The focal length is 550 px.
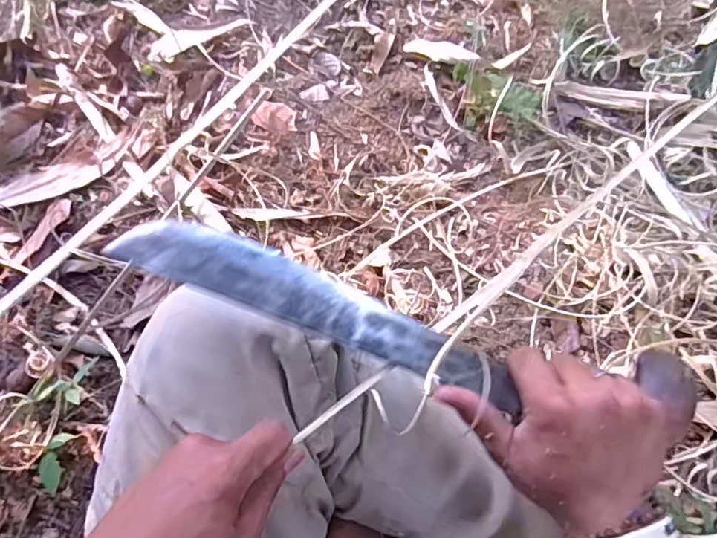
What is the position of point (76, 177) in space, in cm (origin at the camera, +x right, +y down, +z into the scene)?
(-35.5, -11.5, 68.3)

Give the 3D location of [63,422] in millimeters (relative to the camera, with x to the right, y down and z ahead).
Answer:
(-301, 157, 555)

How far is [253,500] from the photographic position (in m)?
0.29

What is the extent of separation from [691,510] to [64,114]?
33.77 inches

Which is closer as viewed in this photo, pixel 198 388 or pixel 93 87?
pixel 198 388

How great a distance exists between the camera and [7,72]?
766 mm

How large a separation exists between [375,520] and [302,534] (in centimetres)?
5.5

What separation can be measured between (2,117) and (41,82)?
7.6cm

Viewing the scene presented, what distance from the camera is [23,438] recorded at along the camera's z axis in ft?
1.79

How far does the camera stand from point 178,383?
13.55 inches

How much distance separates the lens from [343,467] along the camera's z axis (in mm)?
381

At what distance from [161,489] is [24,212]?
0.53 metres

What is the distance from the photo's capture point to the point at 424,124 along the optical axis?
70.6 cm

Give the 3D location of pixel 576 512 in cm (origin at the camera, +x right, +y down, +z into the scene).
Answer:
(12.9, 14.4, 32.6)

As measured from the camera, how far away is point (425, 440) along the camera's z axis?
395 mm

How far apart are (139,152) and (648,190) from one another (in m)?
0.62

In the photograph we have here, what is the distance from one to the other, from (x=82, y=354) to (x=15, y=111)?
1.193 feet

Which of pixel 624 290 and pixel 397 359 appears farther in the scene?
pixel 624 290

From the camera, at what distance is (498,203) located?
66.7 cm

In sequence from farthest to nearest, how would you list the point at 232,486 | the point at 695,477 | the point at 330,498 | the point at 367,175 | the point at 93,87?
the point at 93,87 > the point at 367,175 > the point at 695,477 > the point at 330,498 > the point at 232,486

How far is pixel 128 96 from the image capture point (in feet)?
2.42

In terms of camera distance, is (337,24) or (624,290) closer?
(624,290)

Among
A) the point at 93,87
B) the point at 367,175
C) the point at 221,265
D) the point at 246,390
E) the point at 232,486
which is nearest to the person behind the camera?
the point at 232,486
